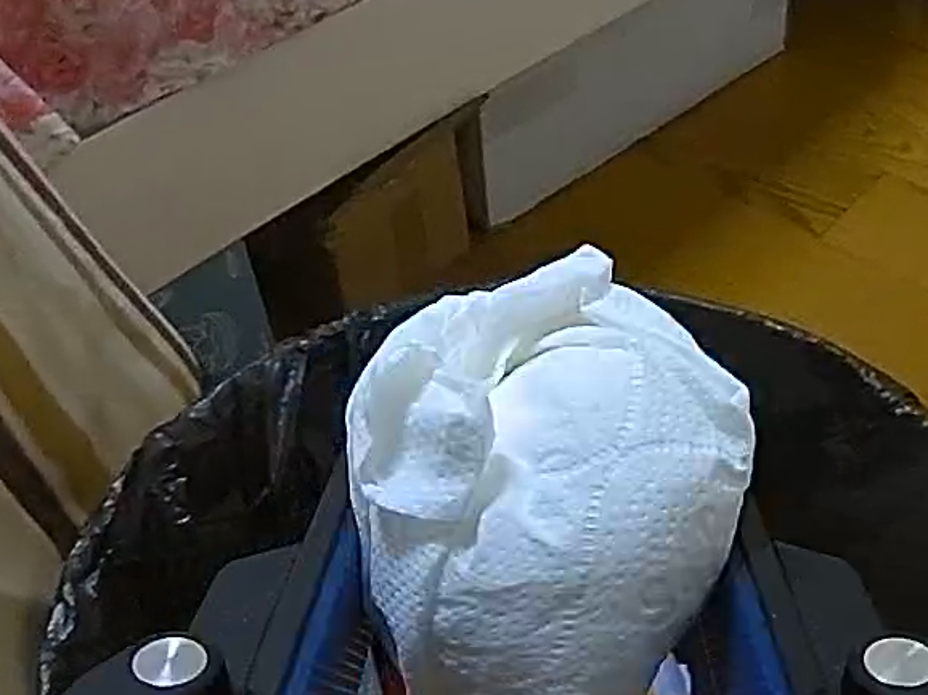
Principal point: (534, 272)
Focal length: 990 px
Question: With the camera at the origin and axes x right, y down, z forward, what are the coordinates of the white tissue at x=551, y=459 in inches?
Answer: (0.0, 0.9, 3.6)

